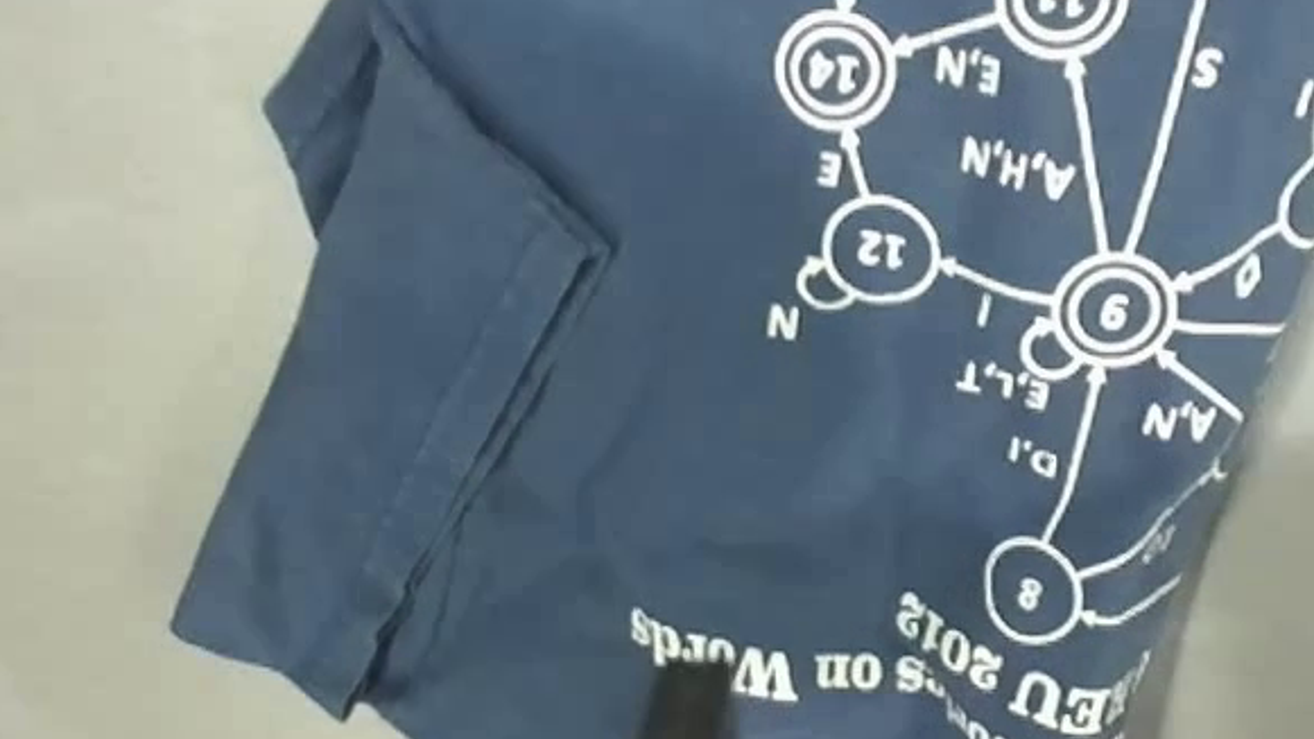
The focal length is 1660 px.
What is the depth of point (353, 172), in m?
0.417
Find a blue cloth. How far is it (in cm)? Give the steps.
Pixel: (813, 107)
Opposite edges: (294, 173), (1243, 413)
Size in pixels = √((1243 - 294)² + (413 - 173)²) = 979 px
Actual size ≈ 24.7 cm
Distance from the camera = focal length × actual size / size in pixels = 1660 × 24.7 / 979 = 41.9 cm
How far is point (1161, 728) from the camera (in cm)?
48.9
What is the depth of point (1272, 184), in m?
0.382
